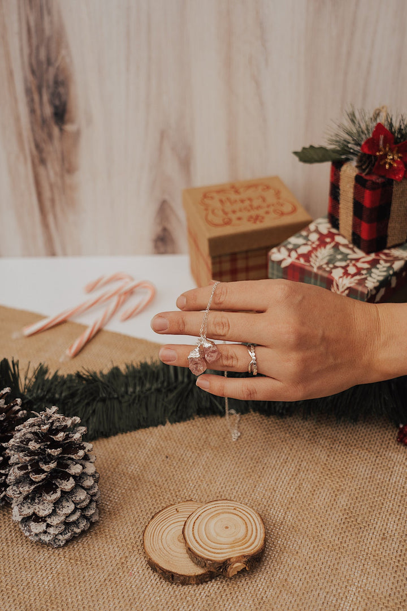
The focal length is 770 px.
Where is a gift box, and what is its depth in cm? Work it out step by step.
Pixel: (238, 227)
Edges: (190, 255), (293, 197)
Apparent span = √((293 − 190)² + (255 − 197)²) = 118 px
Real span ≈ 11.9 cm
Depth = focal length × real span ÷ apparent span = 770 × 11.9 ÷ 118 = 77.7 cm
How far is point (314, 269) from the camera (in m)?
0.687
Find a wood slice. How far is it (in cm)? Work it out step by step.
Pixel: (224, 536)
Edges: (183, 528), (264, 544)
Apparent span = √((264 − 183)² + (544 − 528)²) = 83 px
Real span ≈ 5.6 cm
Depth = focal length × real span ÷ apparent span = 770 × 5.6 ÷ 83 = 52.0 cm
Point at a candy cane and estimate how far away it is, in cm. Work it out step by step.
Pixel: (71, 311)
Edges: (22, 334), (128, 284)
Apparent span = √((128 − 22)² + (334 − 284)²) = 117 px
Real span ≈ 12.0 cm
Depth = focal length × real span ÷ apparent span = 770 × 12.0 ÷ 117 = 79.0 cm
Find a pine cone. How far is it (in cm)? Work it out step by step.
Pixel: (52, 478)
Edges: (46, 409), (59, 546)
Apparent span = √((59 − 46)² + (546 − 409)²) = 138 px
Real span ≈ 9.5 cm
Depth = focal length × real span ÷ apparent span = 770 × 9.5 ÷ 138 = 53.0 cm
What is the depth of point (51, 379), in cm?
66.9
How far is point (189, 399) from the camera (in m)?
0.658
